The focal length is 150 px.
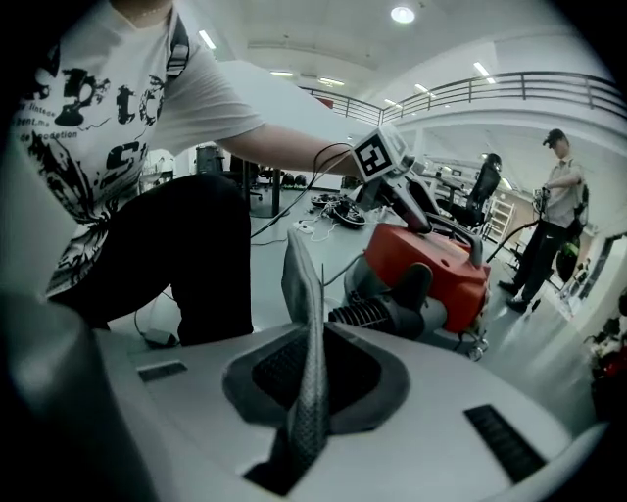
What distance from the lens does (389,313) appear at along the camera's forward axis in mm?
129

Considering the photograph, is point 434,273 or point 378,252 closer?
point 434,273

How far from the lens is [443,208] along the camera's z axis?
1.521m

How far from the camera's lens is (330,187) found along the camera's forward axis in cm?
440.4

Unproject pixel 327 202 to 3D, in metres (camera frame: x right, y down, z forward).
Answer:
(0.129, -0.672, 2.121)

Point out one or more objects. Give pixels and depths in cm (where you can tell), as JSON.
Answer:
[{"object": "black corrugated hose", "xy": [378, 314], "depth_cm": 13.0}, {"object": "bag", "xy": [307, 324]}]

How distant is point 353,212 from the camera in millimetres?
1638

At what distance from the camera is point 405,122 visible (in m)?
3.406

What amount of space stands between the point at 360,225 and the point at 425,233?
1374 millimetres

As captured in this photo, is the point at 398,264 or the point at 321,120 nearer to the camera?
the point at 398,264

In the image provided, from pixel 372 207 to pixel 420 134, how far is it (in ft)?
16.458

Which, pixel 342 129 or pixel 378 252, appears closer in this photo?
pixel 378 252

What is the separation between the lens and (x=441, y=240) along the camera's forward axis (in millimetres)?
239

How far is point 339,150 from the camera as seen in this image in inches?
11.61

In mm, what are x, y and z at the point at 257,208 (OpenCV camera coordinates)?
(-810, -518, 1813)

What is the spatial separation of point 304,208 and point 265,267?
1.433m

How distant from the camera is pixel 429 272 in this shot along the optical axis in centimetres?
12.4

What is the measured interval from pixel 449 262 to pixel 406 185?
159mm
